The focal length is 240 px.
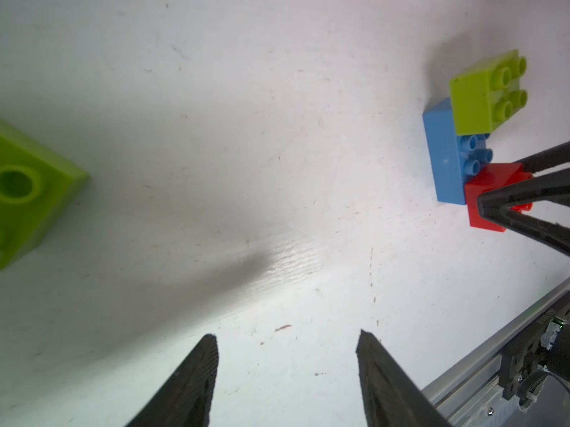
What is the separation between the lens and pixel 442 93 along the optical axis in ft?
0.508

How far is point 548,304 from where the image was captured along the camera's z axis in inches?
12.20

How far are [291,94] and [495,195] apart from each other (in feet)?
0.434

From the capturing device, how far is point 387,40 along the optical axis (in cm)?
13.0

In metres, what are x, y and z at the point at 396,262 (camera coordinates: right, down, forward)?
(0.078, 0.032, 0.166)

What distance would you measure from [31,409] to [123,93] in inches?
4.63

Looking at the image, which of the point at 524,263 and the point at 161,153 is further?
the point at 524,263

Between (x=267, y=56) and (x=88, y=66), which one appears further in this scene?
(x=267, y=56)

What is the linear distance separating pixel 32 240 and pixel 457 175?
0.209 metres

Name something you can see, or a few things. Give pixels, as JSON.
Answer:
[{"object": "loose green brick", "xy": [0, 185]}]

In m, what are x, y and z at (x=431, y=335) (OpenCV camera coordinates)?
(0.125, 0.097, 0.201)

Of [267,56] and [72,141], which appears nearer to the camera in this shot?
[72,141]

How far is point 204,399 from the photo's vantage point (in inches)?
3.25

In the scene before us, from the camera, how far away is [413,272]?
0.574 feet

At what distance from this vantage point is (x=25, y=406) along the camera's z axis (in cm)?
9.3

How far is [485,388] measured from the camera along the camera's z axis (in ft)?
0.876

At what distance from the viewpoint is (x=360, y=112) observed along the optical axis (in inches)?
5.16

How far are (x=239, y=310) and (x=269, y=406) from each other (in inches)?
2.56
